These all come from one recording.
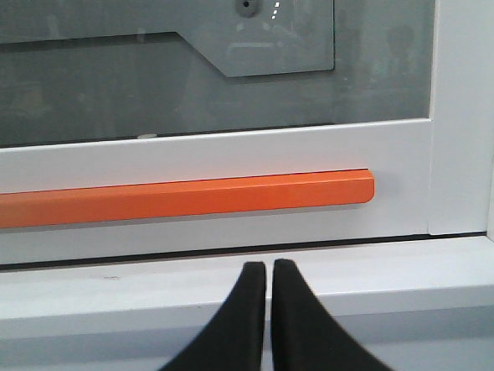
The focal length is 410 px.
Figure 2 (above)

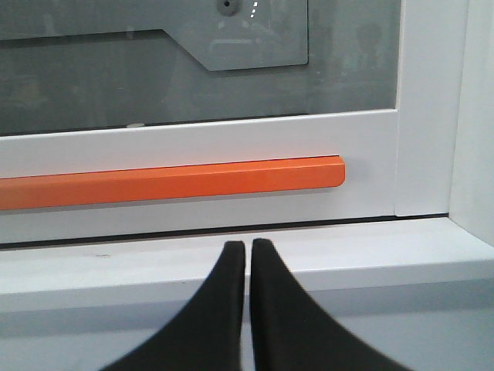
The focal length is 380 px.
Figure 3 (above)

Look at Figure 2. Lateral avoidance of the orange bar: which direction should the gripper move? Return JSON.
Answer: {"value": "right"}
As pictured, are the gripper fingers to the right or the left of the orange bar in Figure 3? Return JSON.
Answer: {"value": "right"}
